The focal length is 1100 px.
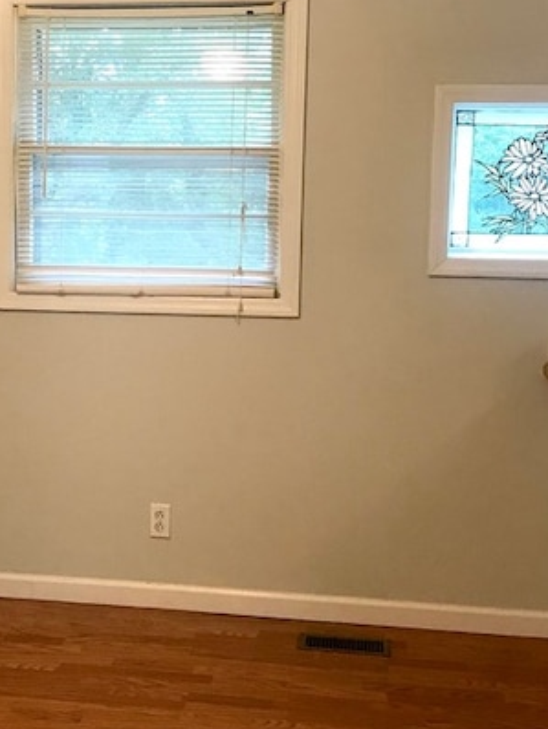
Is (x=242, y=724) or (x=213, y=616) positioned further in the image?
(x=213, y=616)

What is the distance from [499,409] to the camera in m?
3.61

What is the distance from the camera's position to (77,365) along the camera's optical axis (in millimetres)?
3681

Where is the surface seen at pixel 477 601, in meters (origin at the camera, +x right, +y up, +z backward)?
(0.66, -0.78, -3.71)

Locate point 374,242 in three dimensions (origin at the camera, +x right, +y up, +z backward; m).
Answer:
(0.32, 0.39, -3.56)

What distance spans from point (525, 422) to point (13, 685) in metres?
1.78

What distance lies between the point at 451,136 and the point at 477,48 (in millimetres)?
275

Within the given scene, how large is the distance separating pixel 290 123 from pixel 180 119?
1.18ft

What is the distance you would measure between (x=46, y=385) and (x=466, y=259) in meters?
1.44

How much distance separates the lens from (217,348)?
3.64 meters

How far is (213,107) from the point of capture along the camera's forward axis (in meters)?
3.54

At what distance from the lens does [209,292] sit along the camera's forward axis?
362 cm

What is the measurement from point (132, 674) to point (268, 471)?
81cm

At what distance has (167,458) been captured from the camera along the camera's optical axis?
146 inches

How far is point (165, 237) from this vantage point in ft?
11.9

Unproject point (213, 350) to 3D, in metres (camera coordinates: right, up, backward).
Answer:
(-0.20, 0.05, -3.64)

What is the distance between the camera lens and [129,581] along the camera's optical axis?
377 cm

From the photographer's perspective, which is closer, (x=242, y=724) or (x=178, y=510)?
(x=242, y=724)

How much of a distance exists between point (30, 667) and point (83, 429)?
82cm

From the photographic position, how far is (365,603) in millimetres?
3718
